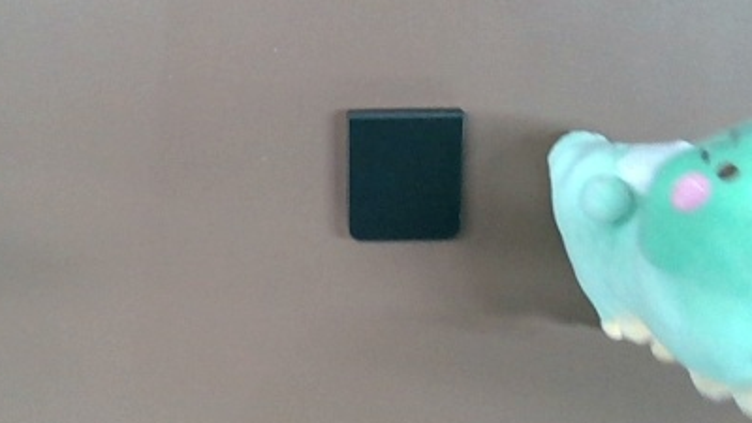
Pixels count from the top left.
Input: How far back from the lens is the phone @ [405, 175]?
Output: Estimated at 0.465 metres.
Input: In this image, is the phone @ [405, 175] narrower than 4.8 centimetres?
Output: no
